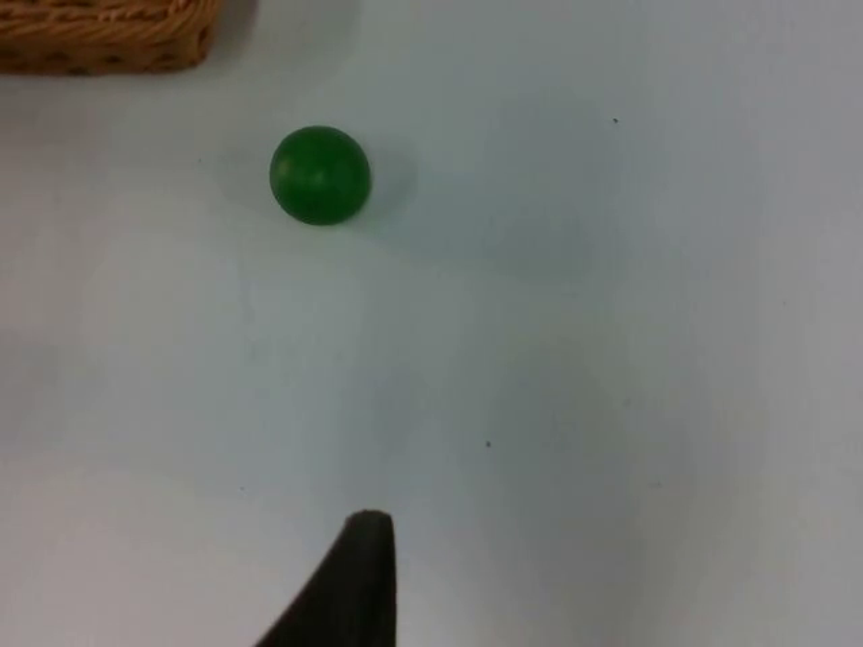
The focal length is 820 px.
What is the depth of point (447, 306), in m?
0.378
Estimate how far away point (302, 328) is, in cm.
37.7
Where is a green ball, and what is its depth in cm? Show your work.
Position in the image: (320, 174)
Opposite edges: (269, 175), (371, 175)
Size in pixels = 371 - 269 = 102 px
Actual size ≈ 4.5 cm
Depth = focal length * actual size / size in pixels = 820 * 4.5 / 102 = 36.2 cm
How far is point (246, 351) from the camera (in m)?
0.374
